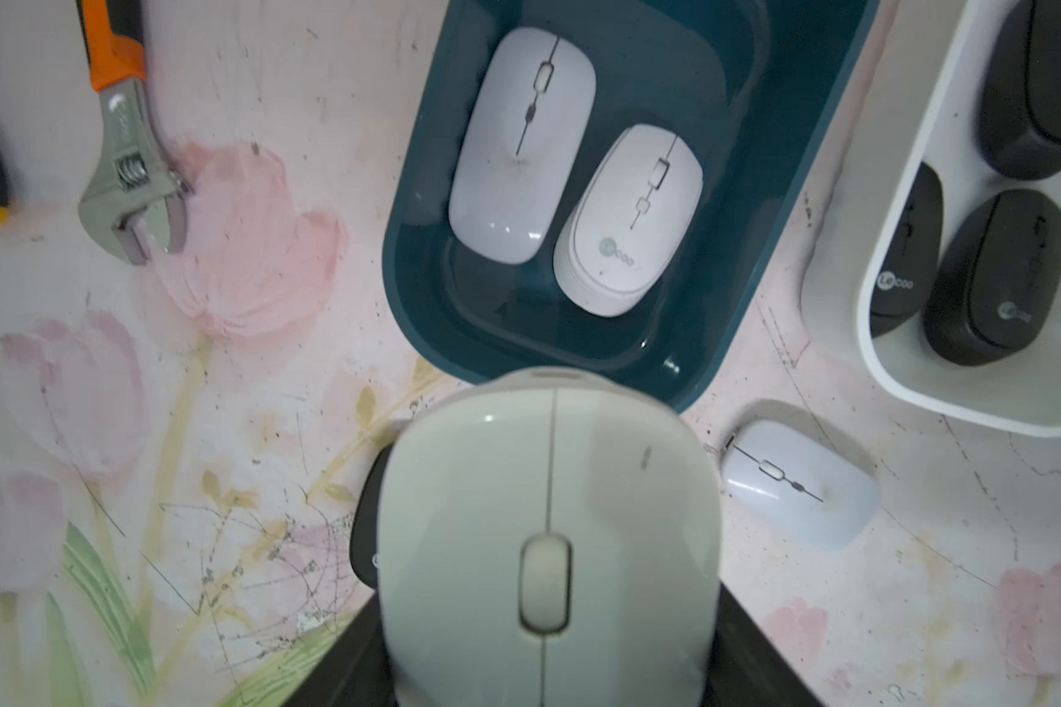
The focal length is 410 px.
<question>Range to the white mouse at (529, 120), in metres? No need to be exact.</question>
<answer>0.21 metres.</answer>
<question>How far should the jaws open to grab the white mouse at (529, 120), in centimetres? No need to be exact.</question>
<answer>6 centimetres.</answer>
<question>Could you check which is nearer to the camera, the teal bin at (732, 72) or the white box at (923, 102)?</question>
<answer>The white box.</answer>
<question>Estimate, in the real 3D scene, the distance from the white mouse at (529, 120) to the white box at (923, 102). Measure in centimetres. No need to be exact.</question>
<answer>18 centimetres.</answer>
